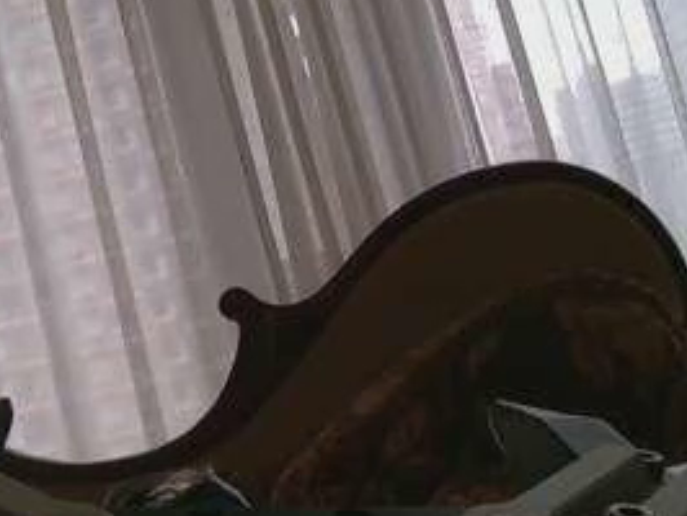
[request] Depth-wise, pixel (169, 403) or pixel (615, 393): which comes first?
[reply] Pixel (615, 393).
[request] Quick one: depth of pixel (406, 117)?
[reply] 2.51 m.
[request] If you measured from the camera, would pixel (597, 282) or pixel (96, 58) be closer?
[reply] Pixel (597, 282).
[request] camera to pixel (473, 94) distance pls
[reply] 2.51 m.
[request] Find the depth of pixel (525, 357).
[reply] 1.62 m.
